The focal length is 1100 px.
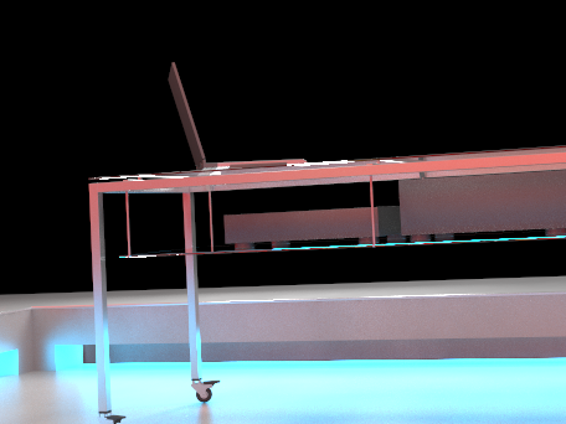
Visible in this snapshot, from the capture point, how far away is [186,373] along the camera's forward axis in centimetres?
413

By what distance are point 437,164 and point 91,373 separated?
215cm

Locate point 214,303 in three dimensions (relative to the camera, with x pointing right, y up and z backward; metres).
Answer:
(-0.25, -0.34, -4.20)

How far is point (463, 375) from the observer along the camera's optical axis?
3657 mm

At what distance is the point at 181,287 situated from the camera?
16.9ft

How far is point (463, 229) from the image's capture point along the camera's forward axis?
2.74m

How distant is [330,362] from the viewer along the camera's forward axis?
4.18 metres

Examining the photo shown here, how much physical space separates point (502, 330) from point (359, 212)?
1.17 m

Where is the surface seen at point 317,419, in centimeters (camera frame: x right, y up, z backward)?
(10, -57, -305)

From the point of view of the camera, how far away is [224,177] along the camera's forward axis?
2.82m

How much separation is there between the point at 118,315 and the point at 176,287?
82 cm

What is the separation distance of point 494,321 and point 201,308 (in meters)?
1.12

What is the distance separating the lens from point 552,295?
3.71 m

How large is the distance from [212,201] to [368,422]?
7.48 ft

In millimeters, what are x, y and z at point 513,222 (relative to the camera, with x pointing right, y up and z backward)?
(571, -27, -2696)

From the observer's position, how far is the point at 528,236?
2.68m

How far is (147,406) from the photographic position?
3.47 m
